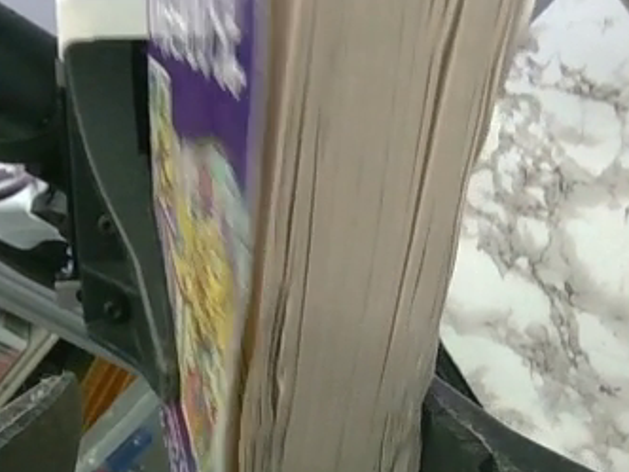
is the spot at (520, 239) behind the spot at (129, 177) depth-wise
(A) No (B) Yes
(B) Yes
Say which is more distant from the camera: the spot at (2, 347) or the spot at (107, 207).
(A) the spot at (107, 207) (B) the spot at (2, 347)
(B) the spot at (2, 347)
Give the 3D distance separating the spot at (107, 207) and the spot at (499, 215).
(A) 11 cm (B) 22 cm (C) 47 cm
(C) 47 cm
Estimate how far from the lens the spot at (25, 35) is.
(A) 17 cm (B) 58 cm (C) 10 cm (D) 32 cm
(D) 32 cm
